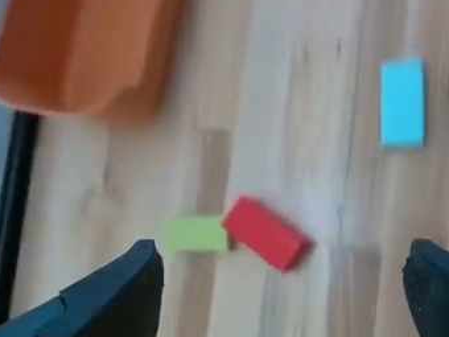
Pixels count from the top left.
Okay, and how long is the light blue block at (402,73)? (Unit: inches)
Approximately 2.6 inches

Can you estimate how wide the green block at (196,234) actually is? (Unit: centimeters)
Approximately 3.0 centimeters

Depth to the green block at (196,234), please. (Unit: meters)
Approximately 0.356 meters

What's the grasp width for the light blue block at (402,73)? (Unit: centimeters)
Approximately 3.0 centimeters

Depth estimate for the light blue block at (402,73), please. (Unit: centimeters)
Approximately 31.1 centimeters

